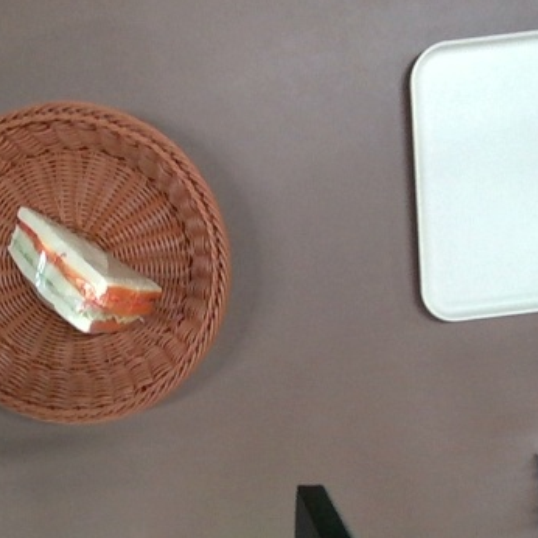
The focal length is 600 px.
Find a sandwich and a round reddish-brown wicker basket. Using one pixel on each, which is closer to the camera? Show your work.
Sandwich: pixel (81, 271), depth ≈ 48.9 cm
Round reddish-brown wicker basket: pixel (87, 167), depth ≈ 56.7 cm
Comparison: 48.9 < 56.7
Answer: sandwich
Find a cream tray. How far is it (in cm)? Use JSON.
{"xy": [490, 181], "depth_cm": 58.5}
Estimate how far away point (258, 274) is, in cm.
60.3
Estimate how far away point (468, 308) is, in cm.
60.6
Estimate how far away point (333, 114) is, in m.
0.574
